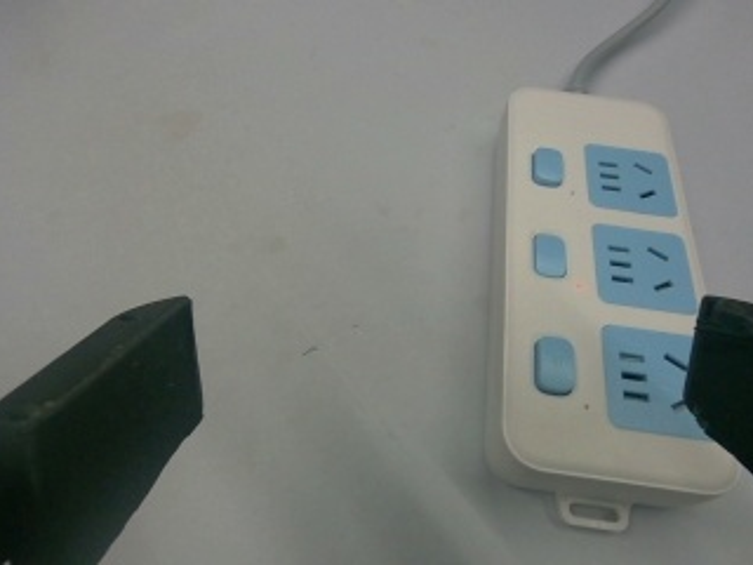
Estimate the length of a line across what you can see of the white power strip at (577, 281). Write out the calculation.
Actual span ≈ 17.4 cm
Endpoints: (541, 91), (625, 528)
Apparent span = √((625 − 541)² + (528 − 91)²) = 445 px
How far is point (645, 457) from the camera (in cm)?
14.5
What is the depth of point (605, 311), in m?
0.169
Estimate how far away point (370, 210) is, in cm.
22.2
